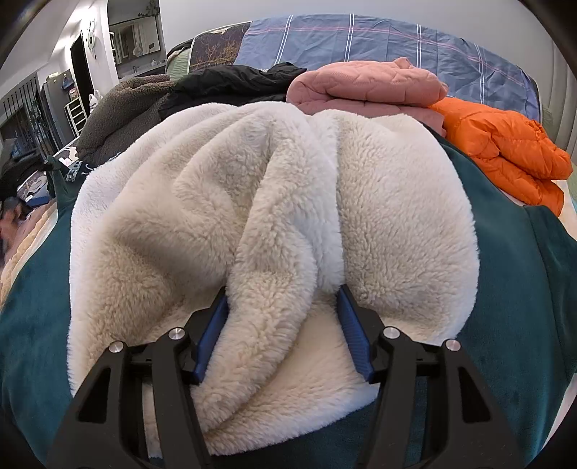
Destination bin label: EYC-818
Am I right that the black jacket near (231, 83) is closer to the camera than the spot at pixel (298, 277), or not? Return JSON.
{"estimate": false}
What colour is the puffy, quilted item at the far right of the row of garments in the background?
The puffy item is orange.
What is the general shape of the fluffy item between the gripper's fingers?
An irregular, draped heap with folds
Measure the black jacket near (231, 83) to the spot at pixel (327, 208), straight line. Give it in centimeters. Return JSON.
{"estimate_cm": 29.9}
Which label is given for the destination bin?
EYC-818
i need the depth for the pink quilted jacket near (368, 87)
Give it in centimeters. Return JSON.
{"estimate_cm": 21.5}
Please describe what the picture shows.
A two-fingered gripper is positioned at a thick, fluffy piece of fabric, with several folded or crumpled garments lying behind it.
